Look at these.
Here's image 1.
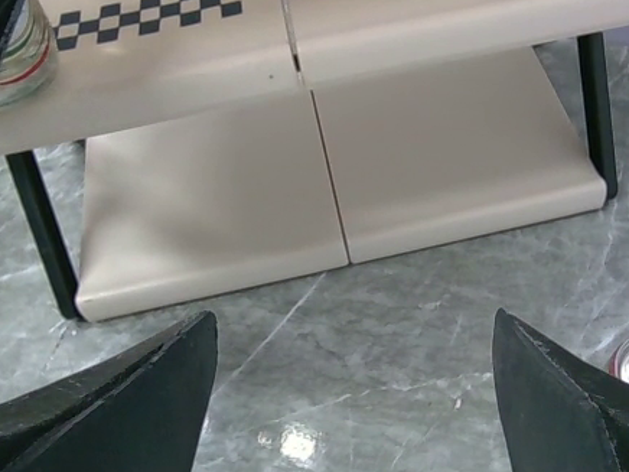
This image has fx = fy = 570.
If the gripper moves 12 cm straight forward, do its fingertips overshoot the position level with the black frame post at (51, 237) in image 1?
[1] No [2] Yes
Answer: 1
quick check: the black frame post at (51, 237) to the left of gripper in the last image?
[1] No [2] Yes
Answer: 2
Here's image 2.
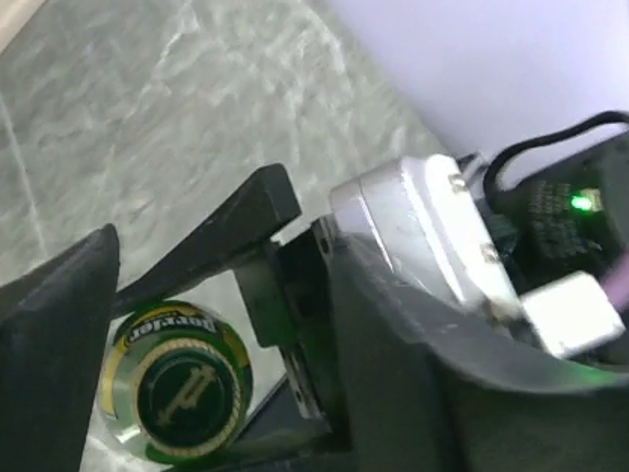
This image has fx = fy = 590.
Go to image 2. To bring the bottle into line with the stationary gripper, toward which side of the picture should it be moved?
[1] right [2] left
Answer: 1
